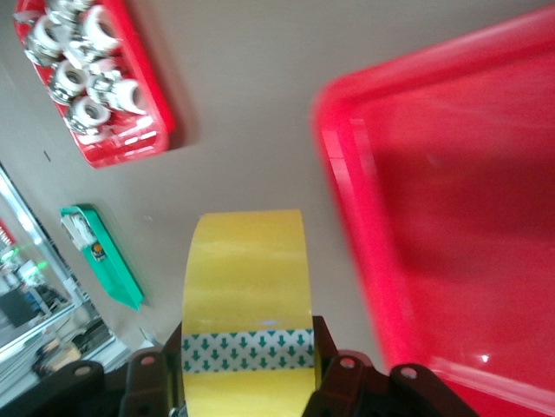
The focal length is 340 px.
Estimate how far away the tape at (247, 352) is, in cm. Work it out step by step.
Actual size ≈ 4.9 cm
Opposite edges: (183, 316), (310, 313)
Size in the image = √((310 - 183)² + (316 - 313)²) = 127 px
Depth = focal length × actual size / size in the image = 340 × 4.9 / 127 = 13.1 cm
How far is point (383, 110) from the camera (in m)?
0.25
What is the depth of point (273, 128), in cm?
33.1
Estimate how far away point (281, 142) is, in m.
0.33
